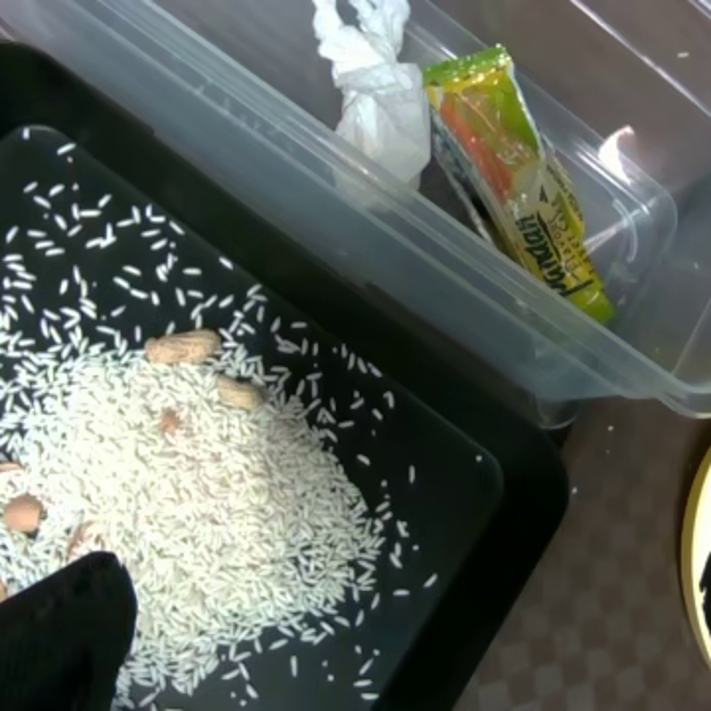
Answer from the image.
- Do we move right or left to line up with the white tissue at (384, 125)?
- Left
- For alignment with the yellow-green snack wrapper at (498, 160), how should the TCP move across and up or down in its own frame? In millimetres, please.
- 38 millimetres right, 27 millimetres up
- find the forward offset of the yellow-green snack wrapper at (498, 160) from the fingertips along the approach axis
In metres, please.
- 0.215 metres
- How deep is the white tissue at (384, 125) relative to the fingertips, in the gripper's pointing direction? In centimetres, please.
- 19.5 centimetres
